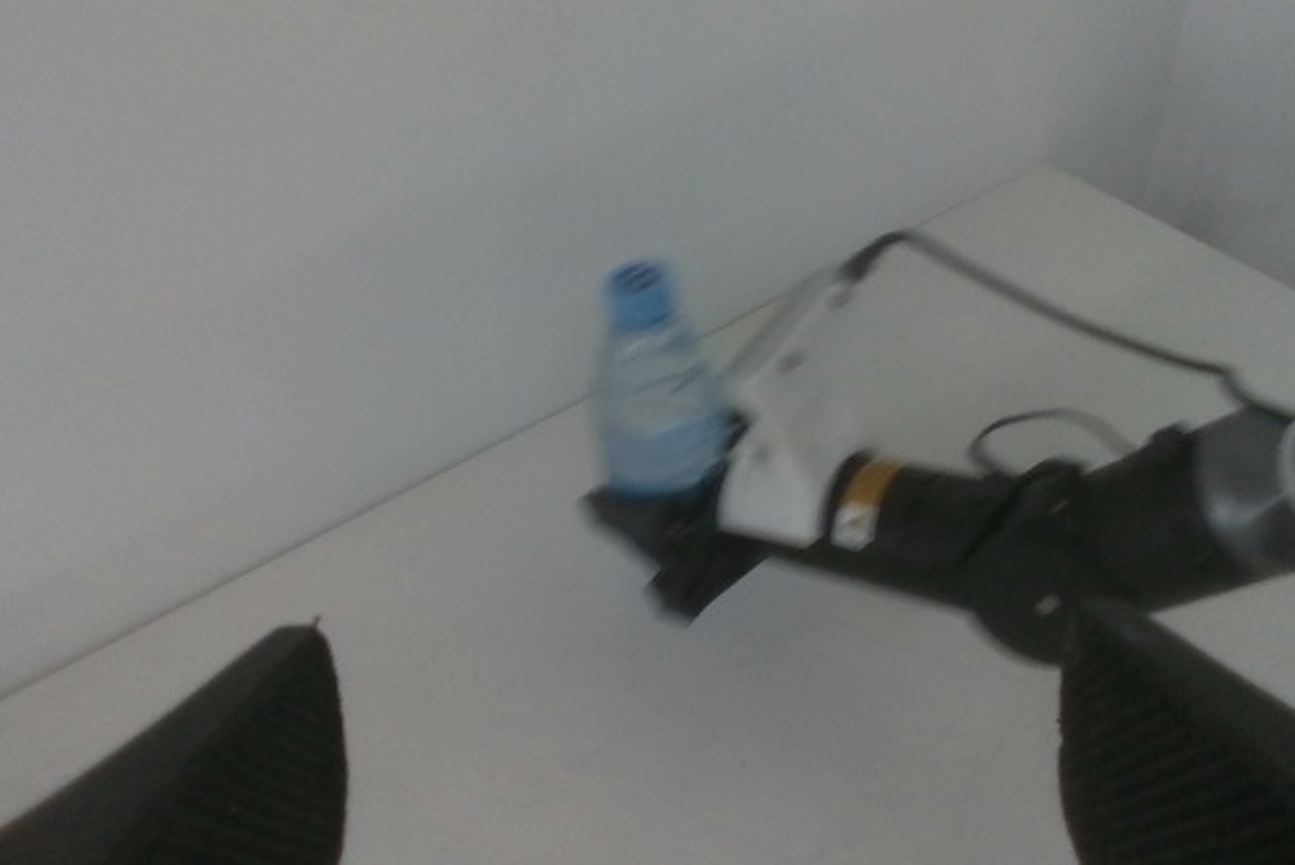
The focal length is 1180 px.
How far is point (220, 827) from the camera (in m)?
0.091
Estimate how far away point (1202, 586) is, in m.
0.401
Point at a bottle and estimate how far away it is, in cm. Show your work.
Position in the image: (661, 411)
Opposite edges: (663, 265), (663, 497)
Apparent size = 497 - 265 = 232 px
Physical size ≈ 10.7 cm
Distance from the camera = focal length × physical size / apparent size = 1180 × 10.7 / 232 = 54.4 cm
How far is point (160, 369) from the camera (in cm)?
57.5
